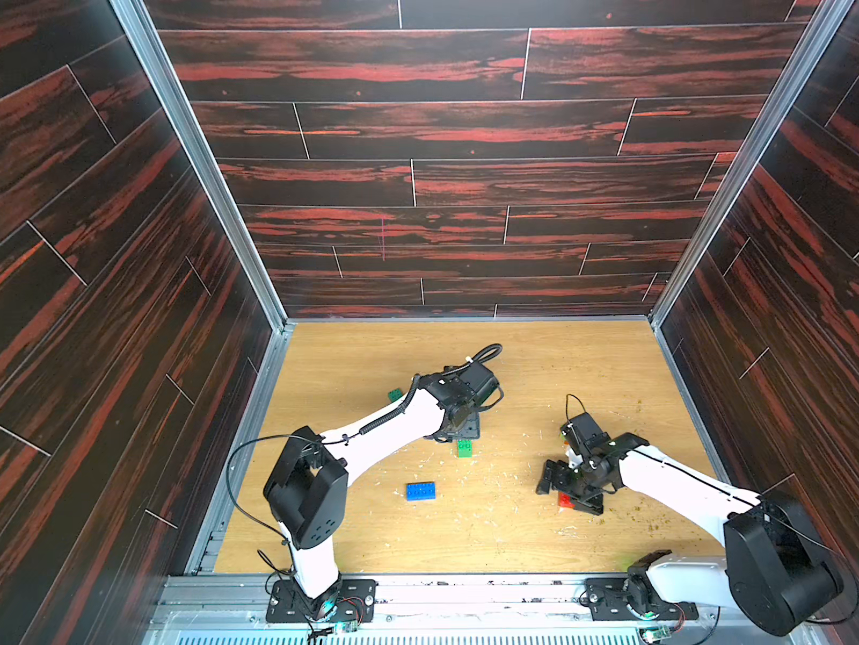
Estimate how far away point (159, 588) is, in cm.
75.3
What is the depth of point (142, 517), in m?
0.713
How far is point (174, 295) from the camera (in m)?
0.793
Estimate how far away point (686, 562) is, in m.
0.590
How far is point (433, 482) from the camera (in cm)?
89.5
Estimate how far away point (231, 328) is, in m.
1.010
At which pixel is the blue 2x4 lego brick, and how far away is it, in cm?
(423, 491), 86.9 cm
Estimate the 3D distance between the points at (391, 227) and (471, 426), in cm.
54.1
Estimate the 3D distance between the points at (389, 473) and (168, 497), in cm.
44.1
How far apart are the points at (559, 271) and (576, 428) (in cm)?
53.7
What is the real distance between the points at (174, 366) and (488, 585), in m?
0.768
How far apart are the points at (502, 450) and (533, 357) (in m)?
0.316
